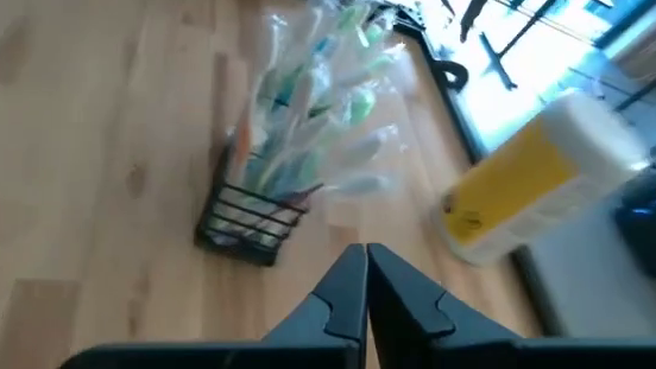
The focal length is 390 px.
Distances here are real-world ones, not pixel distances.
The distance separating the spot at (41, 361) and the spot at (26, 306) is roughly 4.0 centimetres.
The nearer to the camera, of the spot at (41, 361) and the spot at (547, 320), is the spot at (41, 361).
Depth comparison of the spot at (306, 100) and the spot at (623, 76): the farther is the spot at (623, 76).
